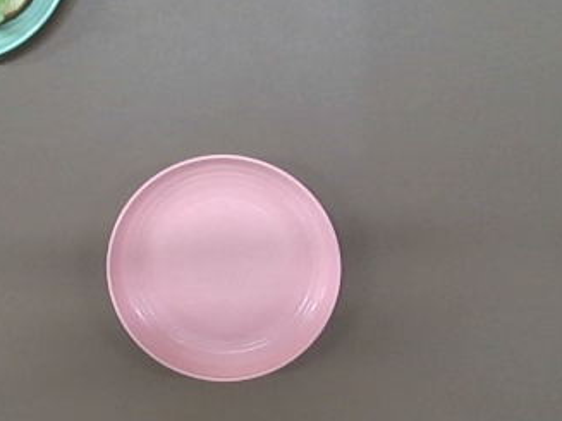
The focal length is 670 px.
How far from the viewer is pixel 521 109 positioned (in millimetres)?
578

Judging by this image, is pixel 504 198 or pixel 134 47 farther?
pixel 504 198

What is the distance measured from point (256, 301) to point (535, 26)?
327 mm

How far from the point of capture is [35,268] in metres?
0.578

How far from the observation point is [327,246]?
0.571 m

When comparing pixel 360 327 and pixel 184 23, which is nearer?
pixel 184 23

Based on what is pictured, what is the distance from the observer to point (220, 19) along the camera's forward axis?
55.1 cm

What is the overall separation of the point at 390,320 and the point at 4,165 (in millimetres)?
367

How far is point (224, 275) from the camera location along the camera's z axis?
0.586 meters

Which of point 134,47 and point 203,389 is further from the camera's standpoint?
point 203,389

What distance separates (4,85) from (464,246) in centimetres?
42.1

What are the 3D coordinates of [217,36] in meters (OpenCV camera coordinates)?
(-0.054, -0.145, 0.554)

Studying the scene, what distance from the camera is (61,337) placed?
0.590 m

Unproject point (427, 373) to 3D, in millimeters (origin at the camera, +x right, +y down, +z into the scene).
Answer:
(130, 147, 613)

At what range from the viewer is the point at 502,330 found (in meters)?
0.610

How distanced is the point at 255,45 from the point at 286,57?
2.8 cm

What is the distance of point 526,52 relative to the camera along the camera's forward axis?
22.45 inches

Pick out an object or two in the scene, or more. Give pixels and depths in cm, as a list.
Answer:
- pink plate (224, 267): 58.5 cm
